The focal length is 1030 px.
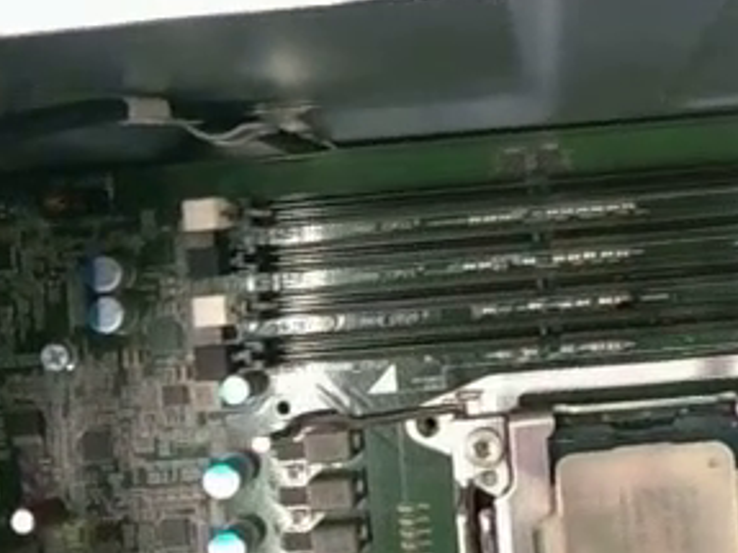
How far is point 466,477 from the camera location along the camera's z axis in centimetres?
22.1

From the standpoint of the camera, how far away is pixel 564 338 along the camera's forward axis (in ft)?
0.725

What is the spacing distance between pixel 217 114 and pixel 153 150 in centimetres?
2.6

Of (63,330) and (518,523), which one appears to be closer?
(518,523)

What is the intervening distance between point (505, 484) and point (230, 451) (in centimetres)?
6.2

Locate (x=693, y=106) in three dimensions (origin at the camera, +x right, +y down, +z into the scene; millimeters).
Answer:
(68, -36, 206)

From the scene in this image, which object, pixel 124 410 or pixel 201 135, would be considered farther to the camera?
pixel 124 410

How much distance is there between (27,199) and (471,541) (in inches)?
4.93

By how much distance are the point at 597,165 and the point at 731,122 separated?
0.099 ft

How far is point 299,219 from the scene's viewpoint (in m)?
0.229

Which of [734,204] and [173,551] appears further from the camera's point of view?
[173,551]

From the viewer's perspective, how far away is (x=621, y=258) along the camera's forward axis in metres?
0.218

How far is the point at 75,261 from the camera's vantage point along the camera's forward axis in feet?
0.793

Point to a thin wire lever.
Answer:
[387, 410]

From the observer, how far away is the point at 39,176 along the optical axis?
239mm

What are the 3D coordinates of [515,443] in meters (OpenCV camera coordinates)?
(0.031, 0.036, 0.217)

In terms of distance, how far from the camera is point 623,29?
0.139m

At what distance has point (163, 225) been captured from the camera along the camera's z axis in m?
0.238
